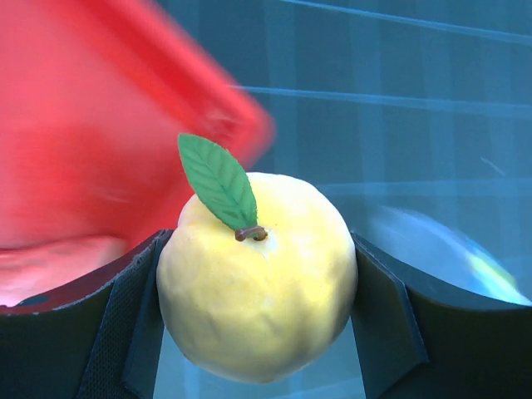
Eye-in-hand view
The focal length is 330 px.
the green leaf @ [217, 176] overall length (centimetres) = 3
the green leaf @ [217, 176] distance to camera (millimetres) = 102
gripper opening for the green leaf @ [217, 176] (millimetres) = 16
